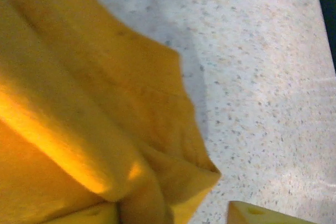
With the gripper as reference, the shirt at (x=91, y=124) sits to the left.
